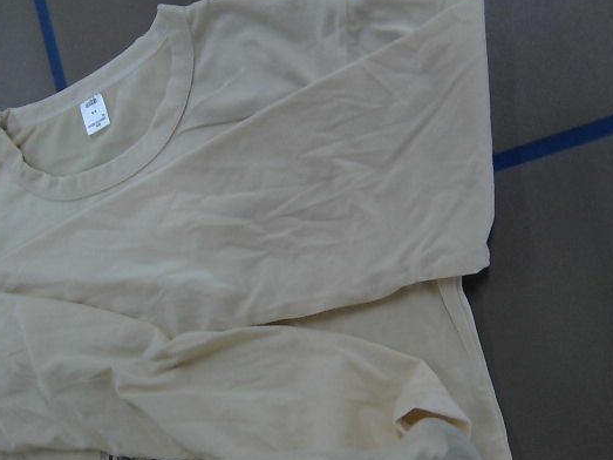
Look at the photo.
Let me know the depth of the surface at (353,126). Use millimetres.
It's 332 mm away.
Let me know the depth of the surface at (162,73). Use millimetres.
It's 384 mm away.
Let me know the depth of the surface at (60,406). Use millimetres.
It's 406 mm away.
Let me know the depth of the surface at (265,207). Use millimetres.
It's 352 mm away.
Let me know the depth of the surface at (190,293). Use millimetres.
It's 358 mm away.
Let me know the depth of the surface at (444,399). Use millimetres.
It's 305 mm away.
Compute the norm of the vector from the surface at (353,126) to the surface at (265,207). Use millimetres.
approx 76 mm
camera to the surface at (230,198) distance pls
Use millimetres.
Depth: 361 mm.
